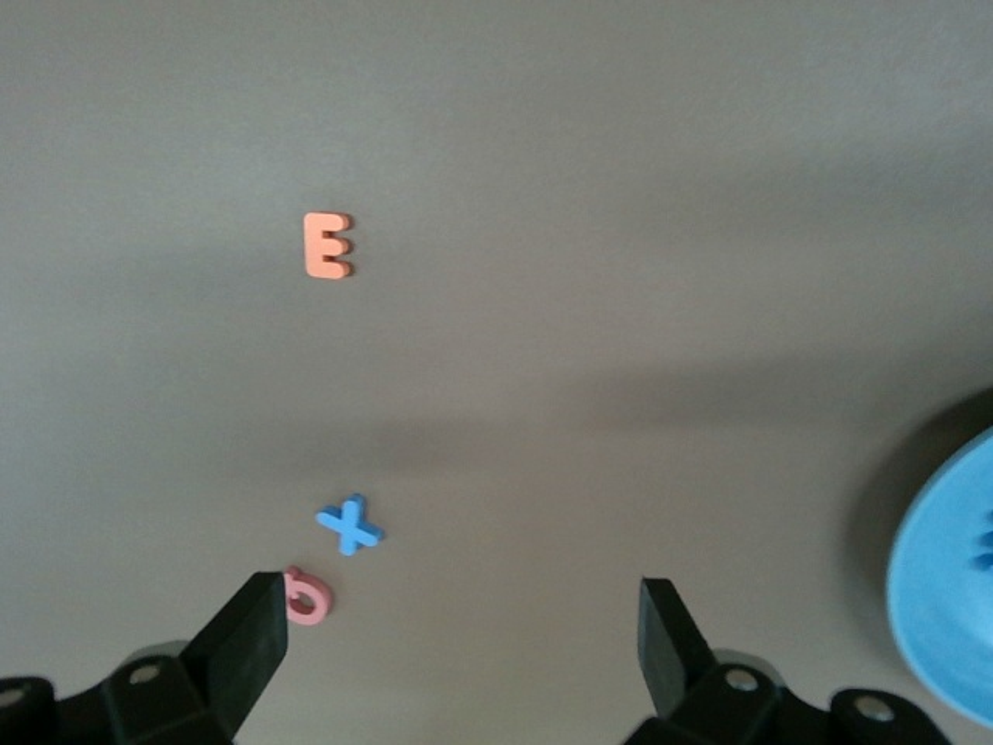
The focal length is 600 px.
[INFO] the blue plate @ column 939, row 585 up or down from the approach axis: down
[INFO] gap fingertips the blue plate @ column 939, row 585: 279 millimeters
